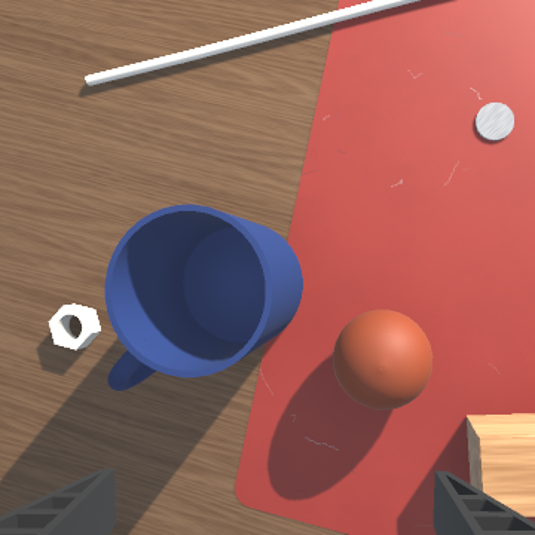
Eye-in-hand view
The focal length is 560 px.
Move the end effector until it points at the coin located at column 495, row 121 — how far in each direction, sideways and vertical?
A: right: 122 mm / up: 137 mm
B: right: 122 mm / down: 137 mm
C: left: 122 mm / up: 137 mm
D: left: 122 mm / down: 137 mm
A: right: 122 mm / up: 137 mm
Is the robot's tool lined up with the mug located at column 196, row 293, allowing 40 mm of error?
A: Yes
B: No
B: No
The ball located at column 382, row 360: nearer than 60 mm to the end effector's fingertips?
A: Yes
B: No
B: No
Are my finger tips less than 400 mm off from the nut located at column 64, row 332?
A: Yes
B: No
A: Yes
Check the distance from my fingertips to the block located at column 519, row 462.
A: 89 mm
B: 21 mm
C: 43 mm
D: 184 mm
D: 184 mm
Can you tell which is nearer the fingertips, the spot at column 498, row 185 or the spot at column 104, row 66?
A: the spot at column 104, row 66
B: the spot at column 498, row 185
B: the spot at column 498, row 185
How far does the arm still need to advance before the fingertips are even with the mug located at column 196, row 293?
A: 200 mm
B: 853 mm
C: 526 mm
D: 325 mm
A: 200 mm
